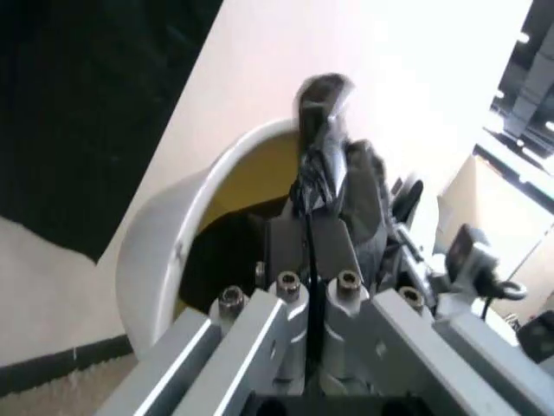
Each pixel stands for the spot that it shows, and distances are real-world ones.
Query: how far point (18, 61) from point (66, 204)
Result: ~13.4cm
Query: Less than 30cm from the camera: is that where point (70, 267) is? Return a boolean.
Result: false
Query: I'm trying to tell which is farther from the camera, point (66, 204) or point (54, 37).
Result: point (66, 204)
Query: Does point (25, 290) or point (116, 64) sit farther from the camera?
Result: point (25, 290)
